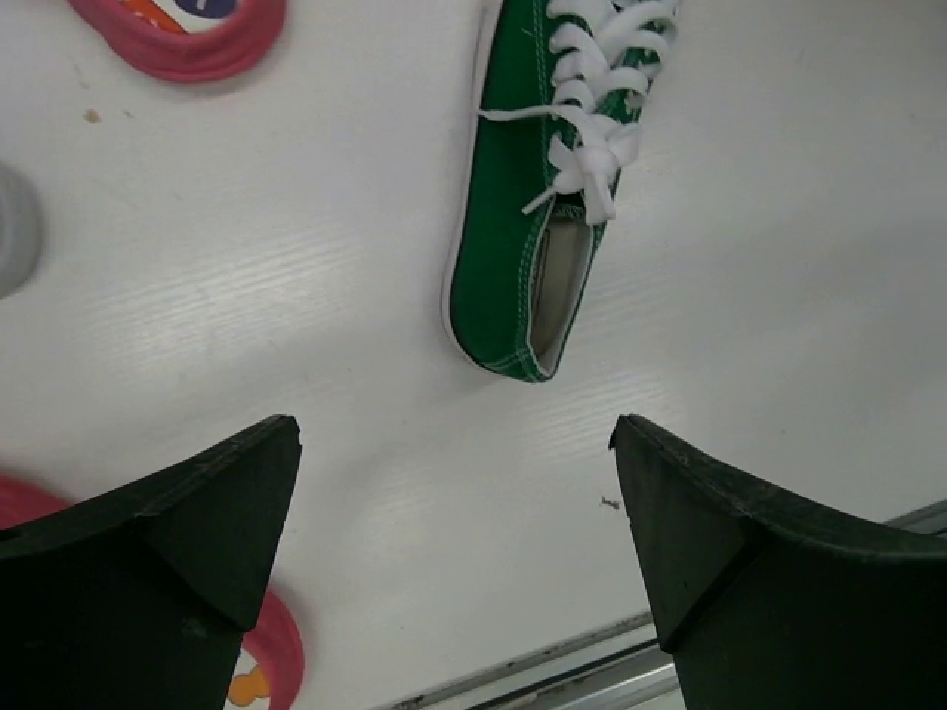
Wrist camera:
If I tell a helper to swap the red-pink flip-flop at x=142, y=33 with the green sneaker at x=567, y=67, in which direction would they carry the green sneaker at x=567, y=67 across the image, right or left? left
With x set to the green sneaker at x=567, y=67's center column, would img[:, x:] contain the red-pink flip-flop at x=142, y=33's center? no
